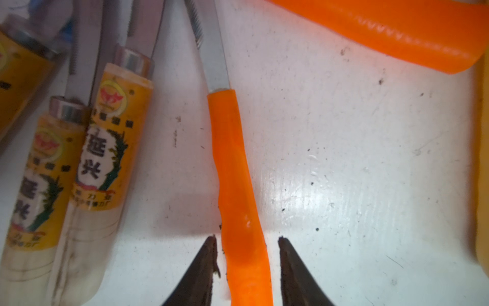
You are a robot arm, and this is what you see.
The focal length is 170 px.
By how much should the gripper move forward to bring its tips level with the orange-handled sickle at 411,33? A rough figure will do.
Approx. 5 cm
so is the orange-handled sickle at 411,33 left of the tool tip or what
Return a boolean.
False
